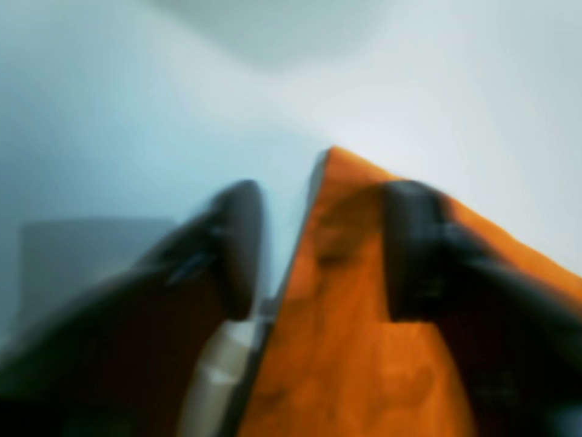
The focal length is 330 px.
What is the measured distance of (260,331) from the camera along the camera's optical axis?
0.110 metres

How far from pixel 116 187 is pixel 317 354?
8.5 centimetres

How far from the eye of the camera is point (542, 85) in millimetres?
115

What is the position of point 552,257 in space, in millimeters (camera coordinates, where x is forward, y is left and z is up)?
(115, -100, -15)

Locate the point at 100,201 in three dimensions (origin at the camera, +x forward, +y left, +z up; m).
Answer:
(0.112, 0.060, 0.005)

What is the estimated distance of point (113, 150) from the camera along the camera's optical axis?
0.112 meters

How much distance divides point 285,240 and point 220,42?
0.225 feet

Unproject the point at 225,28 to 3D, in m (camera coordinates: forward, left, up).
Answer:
(0.112, 0.021, 0.062)

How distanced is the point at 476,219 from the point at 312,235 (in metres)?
0.060

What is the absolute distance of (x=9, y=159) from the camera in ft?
0.366

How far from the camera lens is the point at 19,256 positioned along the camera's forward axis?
0.112 m

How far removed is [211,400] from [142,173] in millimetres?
77

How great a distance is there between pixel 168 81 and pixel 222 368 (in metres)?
0.095

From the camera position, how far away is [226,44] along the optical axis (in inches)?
4.41

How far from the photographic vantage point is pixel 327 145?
0.114 meters

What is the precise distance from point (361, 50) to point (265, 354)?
0.357 feet

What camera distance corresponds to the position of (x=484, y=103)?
115mm

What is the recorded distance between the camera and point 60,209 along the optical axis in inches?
4.43
